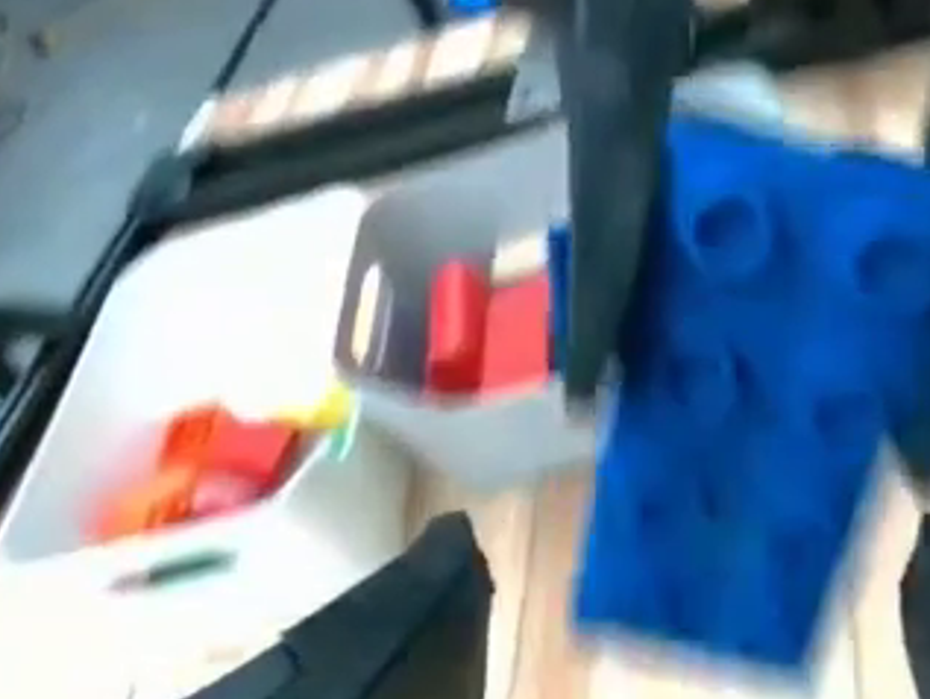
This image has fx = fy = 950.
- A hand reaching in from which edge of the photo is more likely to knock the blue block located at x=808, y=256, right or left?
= right
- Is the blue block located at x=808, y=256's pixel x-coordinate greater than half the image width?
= yes
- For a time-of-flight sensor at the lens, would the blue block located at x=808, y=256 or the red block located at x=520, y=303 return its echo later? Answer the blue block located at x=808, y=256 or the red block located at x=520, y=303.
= the red block
